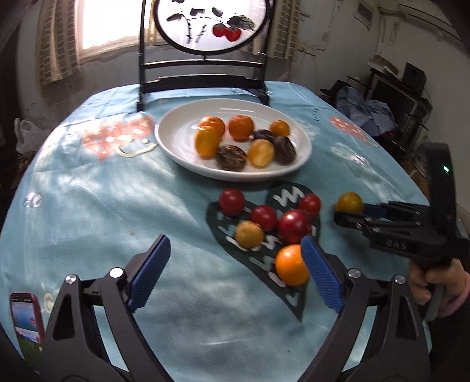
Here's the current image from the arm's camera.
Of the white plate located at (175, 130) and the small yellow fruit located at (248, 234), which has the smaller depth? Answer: I'd say the small yellow fruit.
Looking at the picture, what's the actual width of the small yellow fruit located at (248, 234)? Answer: Close to 2.8 cm.
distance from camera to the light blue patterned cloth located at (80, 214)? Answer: Estimated at 16.3 cm.
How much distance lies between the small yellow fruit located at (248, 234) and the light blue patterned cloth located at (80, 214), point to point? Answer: About 20.7 cm, straight-line.
